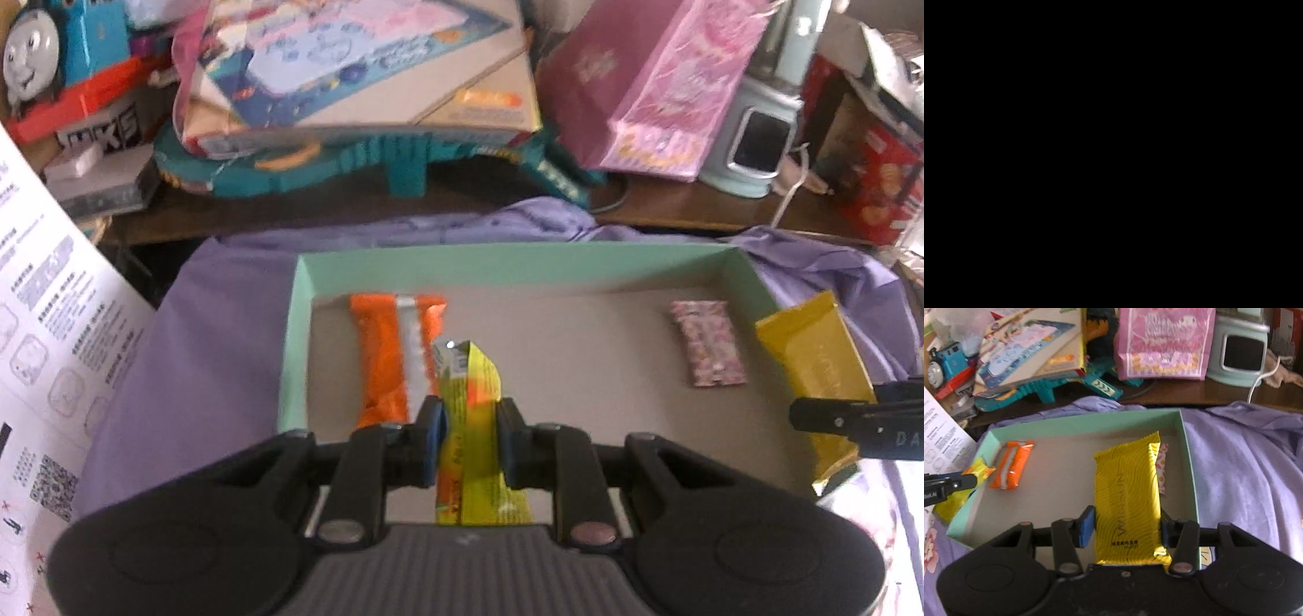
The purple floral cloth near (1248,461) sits 261 millimetres from the camera.
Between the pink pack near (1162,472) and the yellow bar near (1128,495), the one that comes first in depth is the yellow bar.
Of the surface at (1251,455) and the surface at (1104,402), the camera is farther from the surface at (1104,402).
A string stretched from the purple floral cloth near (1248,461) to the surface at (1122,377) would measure 307 millimetres.
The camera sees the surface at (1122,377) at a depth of 401 millimetres.
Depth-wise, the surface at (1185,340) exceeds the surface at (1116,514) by 192 millimetres.
